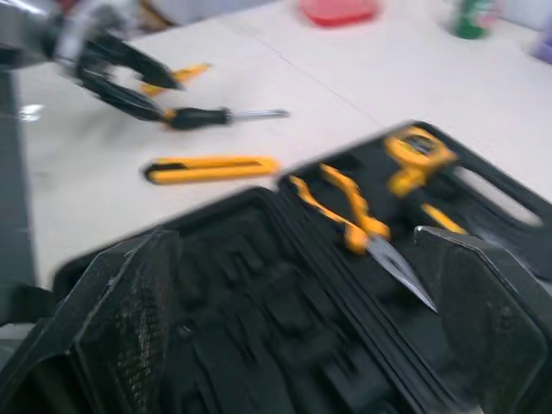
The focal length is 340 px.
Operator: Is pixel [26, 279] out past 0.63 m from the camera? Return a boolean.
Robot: false
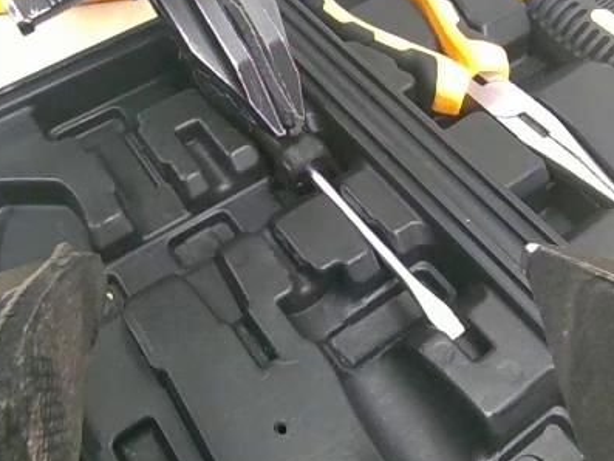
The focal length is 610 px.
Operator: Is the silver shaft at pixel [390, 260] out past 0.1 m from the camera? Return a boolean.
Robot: true
